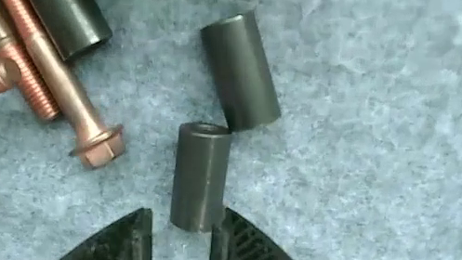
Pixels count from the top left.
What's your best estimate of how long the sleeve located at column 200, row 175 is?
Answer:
0.04 m.
